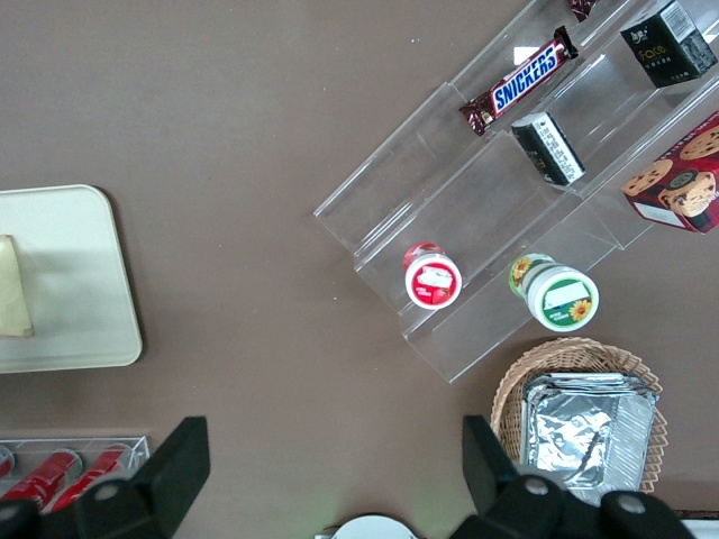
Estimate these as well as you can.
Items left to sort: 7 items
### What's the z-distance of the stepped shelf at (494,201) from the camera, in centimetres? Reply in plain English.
The stepped shelf at (494,201) appears at a camera distance of 58.1 centimeters.

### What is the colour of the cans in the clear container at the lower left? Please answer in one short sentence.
The cans are red.

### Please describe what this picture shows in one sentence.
The picture shows a table seen from above, holding a clear stepped shelf with packaged goods, a pale tray, a wicker basket with a foil-covered item, and a clear bin of red cans, with dark gripper fingers at the lower edge.

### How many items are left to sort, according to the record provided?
7 items

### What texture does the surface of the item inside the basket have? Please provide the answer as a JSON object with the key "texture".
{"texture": "crinkled and shiny"}

